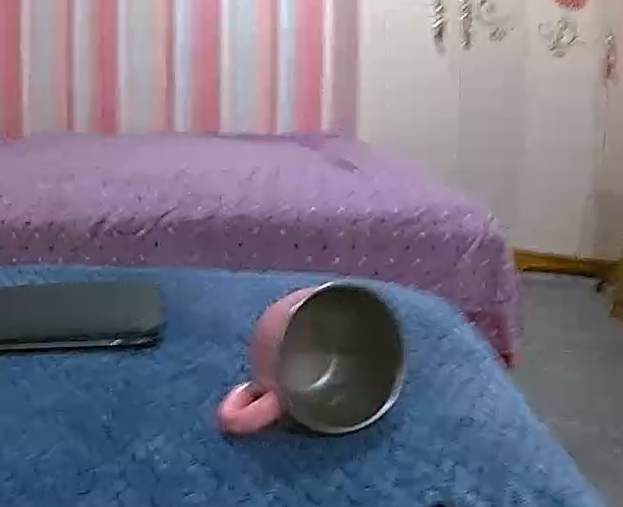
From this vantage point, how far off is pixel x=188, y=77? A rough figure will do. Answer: The camera is 280 cm from pixel x=188, y=77.
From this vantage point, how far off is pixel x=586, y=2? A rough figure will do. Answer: The camera is 237 cm from pixel x=586, y=2.
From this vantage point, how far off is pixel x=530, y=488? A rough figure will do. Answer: The camera is 26 cm from pixel x=530, y=488.
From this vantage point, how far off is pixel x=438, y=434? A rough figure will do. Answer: The camera is 30 cm from pixel x=438, y=434.
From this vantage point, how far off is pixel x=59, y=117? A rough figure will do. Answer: The camera is 274 cm from pixel x=59, y=117.
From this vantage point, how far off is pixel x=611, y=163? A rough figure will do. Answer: The camera is 256 cm from pixel x=611, y=163.
